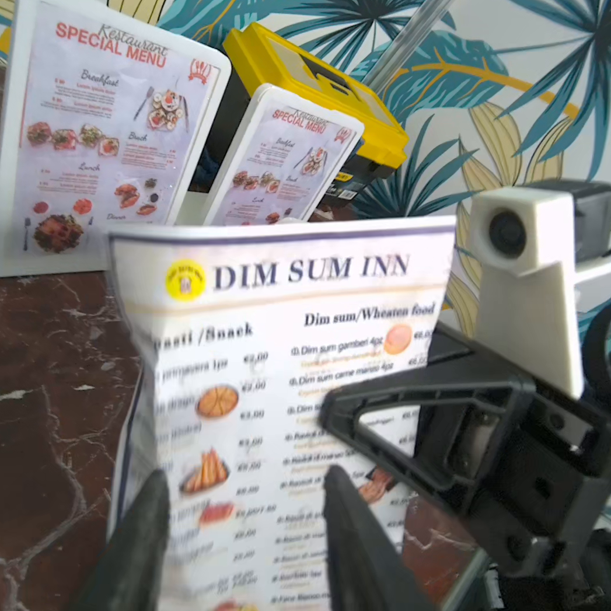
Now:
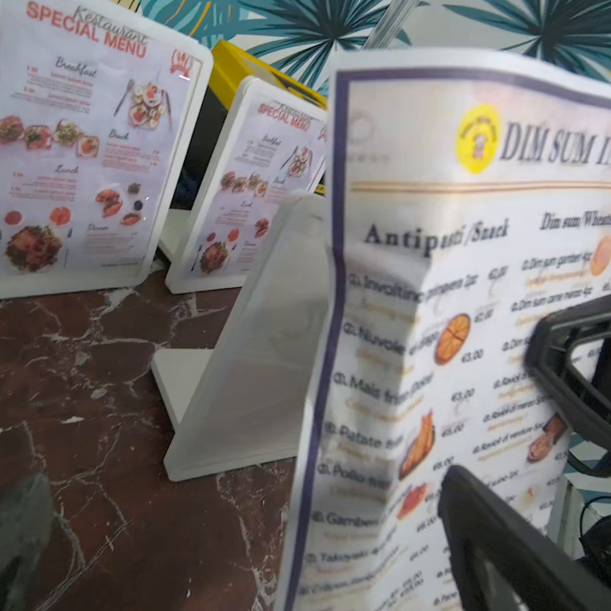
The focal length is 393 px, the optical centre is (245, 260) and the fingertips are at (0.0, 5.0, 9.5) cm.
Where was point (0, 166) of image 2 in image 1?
[30, 164]
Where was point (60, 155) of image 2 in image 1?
[83, 154]
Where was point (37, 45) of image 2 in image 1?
[65, 60]
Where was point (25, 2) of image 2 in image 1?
[55, 24]
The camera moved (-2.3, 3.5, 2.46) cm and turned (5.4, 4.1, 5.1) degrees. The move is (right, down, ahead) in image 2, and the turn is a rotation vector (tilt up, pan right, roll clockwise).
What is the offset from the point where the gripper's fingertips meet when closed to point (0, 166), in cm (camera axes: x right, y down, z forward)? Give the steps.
In image 1: (30, 164)
Lens distortion: small
Without the rotation = (30, 164) rotated by (-5.4, -4.1, -5.1) degrees = (-10, 220)
Parallax in y = 220 - 166 = 54 px
Pixels from centre = 220 - 260 = -40 px
Depth = (focal length * move down - pixels from centre * move ahead) / parallax = (393 * 3.5 - (-40) * 2.46) / 54 = (1375.5 - (-98.4)) / 54 = 1473.9 / 54 = 27.3 cm
Right of the camera: about -17.0 cm
Down from the camera: about -6.2 cm
Offset = (right, down, depth) - fingertips = (-17.0, -6.2, 27.3) - (0.0, 5.0, 9.5) = (-17.0, -11.2, 17.8) cm
Between the fingers? no
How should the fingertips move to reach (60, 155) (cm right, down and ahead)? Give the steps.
In image 1: (83, 154)
Lens distortion: small
Without the rotation = (83, 154) rotated by (-5.4, -4.1, -5.1) degrees = (45, 206)
Parallax in y = 206 - 155 = 51 px
Pixels from centre = 206 - 260 = -54 px
Depth = (focal length * move down - pixels from centre * move ahead) / parallax = (393 * 3.5 - (-54) * 2.46) / 51 = (1375.5 - (-132.84)) / 51 = 1508.34 / 51 = 29.6 cm
Right of the camera: about -14.0 cm
Down from the camera: about -7.4 cm
Offset = (right, down, depth) - fingertips = (-14.0, -7.4, 29.6) - (0.0, 5.0, 9.5) = (-14.0, -12.4, 20.1) cm
Between the fingers? no
